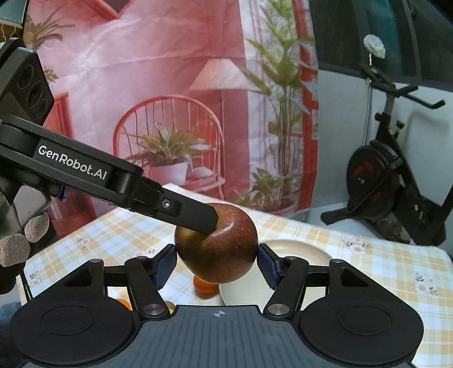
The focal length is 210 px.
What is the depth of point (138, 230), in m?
0.486
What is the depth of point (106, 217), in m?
0.550
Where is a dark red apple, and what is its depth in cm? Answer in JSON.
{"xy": [219, 257], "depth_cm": 12.2}
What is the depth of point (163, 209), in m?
0.104
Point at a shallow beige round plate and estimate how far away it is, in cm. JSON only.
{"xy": [250, 289], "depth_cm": 30.7}
